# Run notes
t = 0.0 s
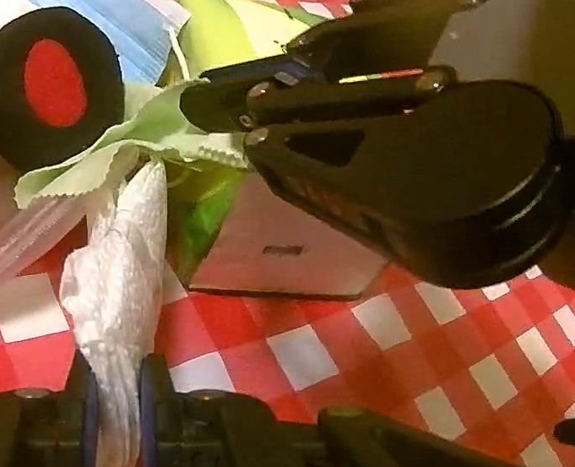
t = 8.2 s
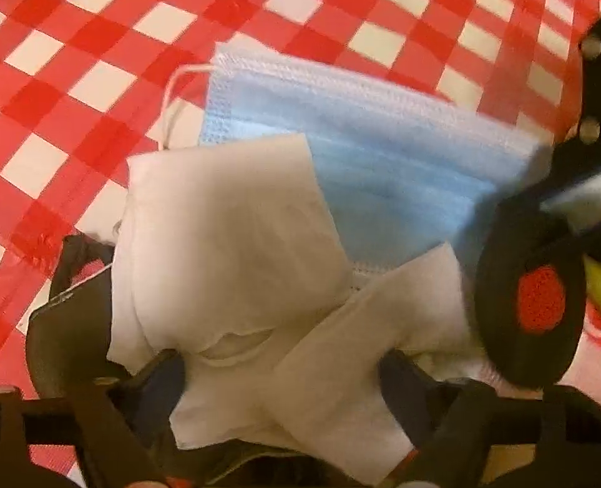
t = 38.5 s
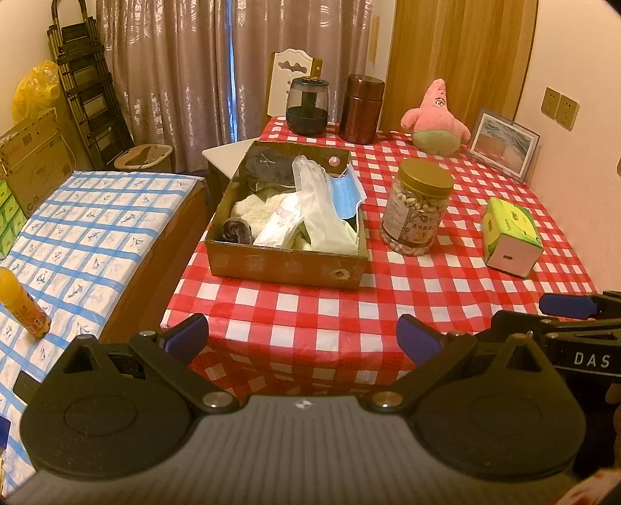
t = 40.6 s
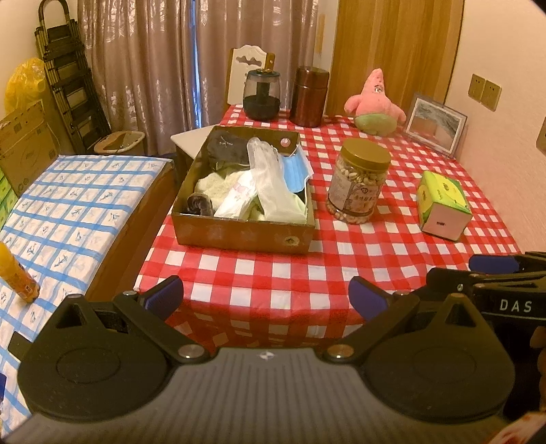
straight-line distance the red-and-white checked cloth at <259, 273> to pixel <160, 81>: 182.7cm
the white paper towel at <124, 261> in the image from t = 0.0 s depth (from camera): 14.9cm
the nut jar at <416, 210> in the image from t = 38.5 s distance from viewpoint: 40.6cm
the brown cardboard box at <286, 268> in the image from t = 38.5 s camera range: 37.6cm
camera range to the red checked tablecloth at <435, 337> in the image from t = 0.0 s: 32.5cm
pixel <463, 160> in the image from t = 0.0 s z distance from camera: 12.4cm
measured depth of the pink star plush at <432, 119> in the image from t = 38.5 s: 71.1cm
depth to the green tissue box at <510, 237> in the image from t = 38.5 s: 38.7cm
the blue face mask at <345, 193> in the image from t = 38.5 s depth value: 53.0cm
